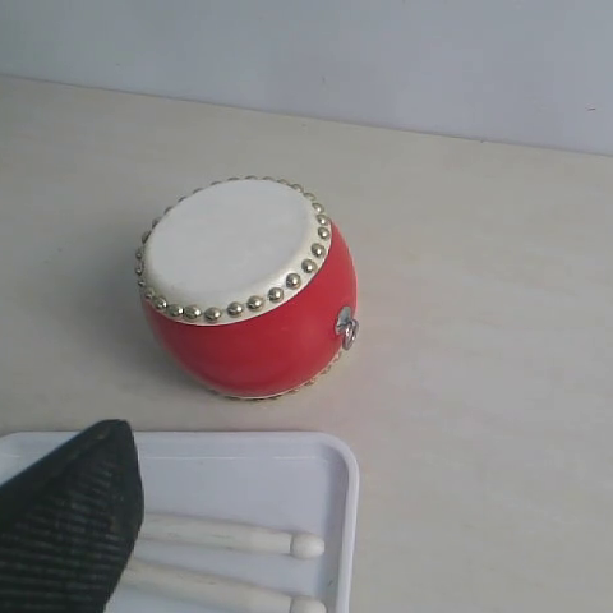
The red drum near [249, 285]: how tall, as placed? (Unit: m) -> 0.108
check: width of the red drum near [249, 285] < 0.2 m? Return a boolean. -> True
